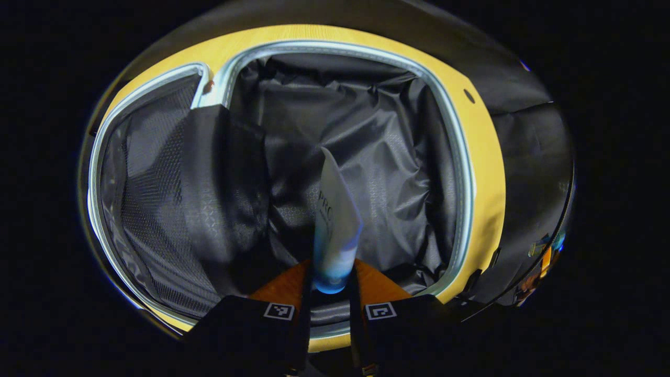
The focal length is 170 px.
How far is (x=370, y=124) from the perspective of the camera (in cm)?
17.9

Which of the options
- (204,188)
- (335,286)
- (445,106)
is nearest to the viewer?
(204,188)

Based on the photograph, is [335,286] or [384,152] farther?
[384,152]

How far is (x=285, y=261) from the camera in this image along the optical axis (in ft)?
0.49

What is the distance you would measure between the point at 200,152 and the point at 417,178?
22.3 centimetres

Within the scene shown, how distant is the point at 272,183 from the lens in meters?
0.15

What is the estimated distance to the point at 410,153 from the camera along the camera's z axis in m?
0.19

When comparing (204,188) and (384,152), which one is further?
(384,152)

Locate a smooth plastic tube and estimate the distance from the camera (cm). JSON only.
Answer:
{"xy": [335, 220], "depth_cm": 9.6}

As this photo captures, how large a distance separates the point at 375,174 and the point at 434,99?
0.13m

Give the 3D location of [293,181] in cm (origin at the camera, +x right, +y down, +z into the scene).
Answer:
(-3.9, -1.0, 15.8)

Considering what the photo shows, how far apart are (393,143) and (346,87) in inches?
3.94

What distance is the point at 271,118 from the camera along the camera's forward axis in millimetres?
152

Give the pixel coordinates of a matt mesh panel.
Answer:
(152,210)

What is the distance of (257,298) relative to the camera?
70 mm

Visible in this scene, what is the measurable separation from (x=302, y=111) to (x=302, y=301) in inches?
7.41

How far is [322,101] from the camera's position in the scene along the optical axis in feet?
0.54

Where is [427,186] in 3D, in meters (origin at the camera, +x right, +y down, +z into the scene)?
(0.118, -0.005, 0.186)

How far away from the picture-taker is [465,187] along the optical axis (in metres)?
0.14
